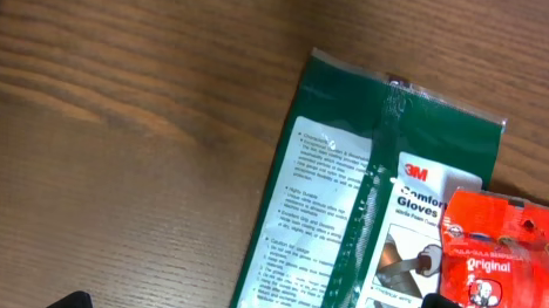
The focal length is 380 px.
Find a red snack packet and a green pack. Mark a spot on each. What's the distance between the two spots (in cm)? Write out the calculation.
Red snack packet: pixel (527, 251), depth ~ 22.7 cm
Green pack: pixel (381, 149), depth ~ 24.4 cm
Offset across the image ~ 10.4 cm
Depth offset = 24.4 - 22.7 = 1.7 cm
Total distance = sqrt(offset across the image**2 + depth offset**2) = sqrt(10.4**2 + 1.7**2) = 10.5 cm
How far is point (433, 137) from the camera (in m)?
0.250
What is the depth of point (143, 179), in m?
0.244
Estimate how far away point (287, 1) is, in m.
0.254
